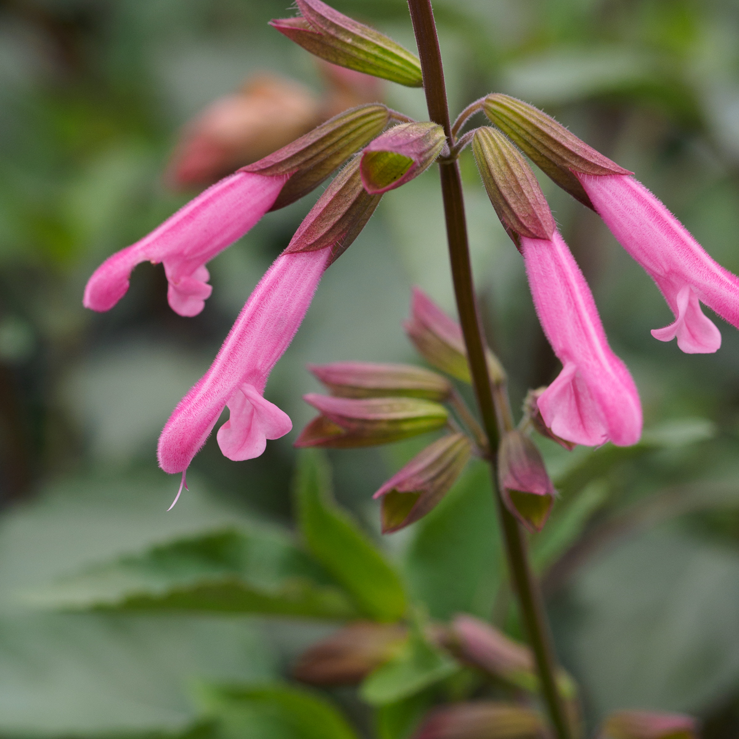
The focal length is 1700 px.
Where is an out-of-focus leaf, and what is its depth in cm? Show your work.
Position in the image: (206, 581)
Edges: (21, 595), (329, 579)
Apparent size = √((329 - 21)² + (595 - 579)²) = 308 px
True size ≈ 4.9 cm
Depth = focal length · true size / apparent size = 1700 · 4.9 / 308 = 27.0 cm
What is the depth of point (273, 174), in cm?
21.5
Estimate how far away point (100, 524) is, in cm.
34.1
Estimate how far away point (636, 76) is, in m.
0.364
